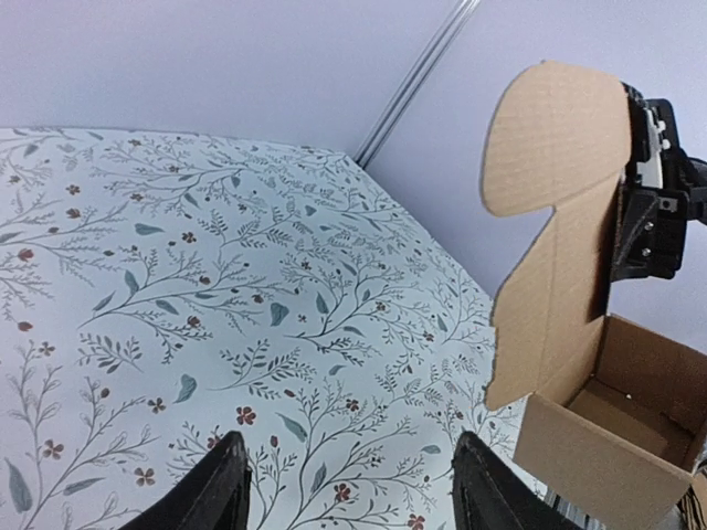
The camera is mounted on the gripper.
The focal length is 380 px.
If the lid were pushed farther away from the gripper in the camera view, which side of the gripper would it end up on, left or right?
right
Because of the lid, which side of the frame is the safe lane, right or left?
left
